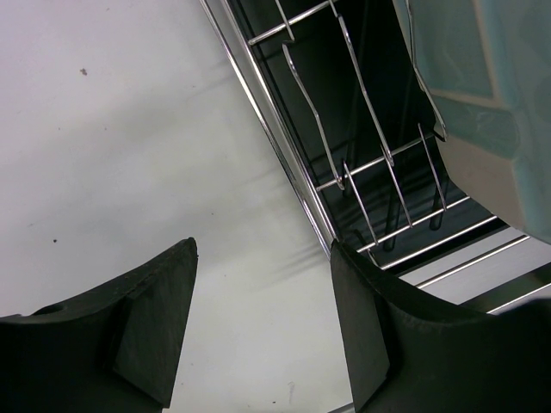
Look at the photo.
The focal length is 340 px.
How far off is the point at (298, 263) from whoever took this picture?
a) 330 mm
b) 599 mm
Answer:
a
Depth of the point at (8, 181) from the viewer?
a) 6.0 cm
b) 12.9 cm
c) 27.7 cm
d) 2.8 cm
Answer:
c
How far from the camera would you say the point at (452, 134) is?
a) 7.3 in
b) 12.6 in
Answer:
a
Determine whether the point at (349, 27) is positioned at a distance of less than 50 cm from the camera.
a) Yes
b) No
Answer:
a
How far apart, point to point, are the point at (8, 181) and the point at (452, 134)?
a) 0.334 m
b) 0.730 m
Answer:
a
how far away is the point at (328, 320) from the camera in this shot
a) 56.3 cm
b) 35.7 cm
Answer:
b
